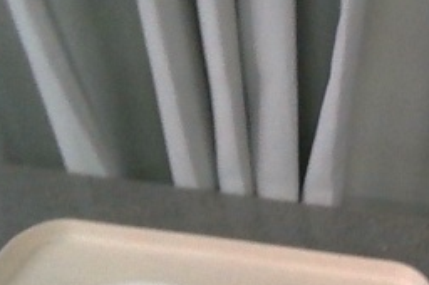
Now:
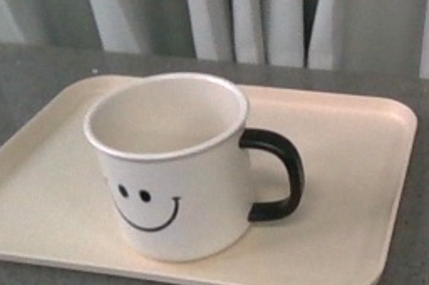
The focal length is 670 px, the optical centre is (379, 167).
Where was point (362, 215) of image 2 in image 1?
out of view
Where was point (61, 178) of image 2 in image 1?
out of view
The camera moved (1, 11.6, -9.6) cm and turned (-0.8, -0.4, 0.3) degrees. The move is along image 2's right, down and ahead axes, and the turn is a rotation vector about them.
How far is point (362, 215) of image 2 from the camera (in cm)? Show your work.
In image 1: out of view, so can't triangulate
Estimated depth ≈ 46.8 cm
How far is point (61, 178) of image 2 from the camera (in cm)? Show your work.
In image 1: out of view, so can't triangulate
Estimated depth ≈ 50.5 cm
